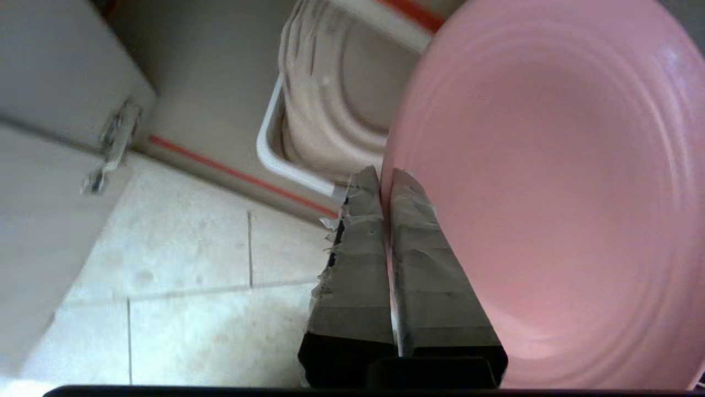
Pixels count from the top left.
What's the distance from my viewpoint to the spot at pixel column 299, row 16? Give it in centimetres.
25.7 cm
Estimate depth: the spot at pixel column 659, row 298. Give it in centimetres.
18.9 cm
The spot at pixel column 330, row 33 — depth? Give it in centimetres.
23.6 cm
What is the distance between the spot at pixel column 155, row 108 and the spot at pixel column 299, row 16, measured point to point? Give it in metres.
0.326 m
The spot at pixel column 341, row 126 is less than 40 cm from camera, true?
Yes
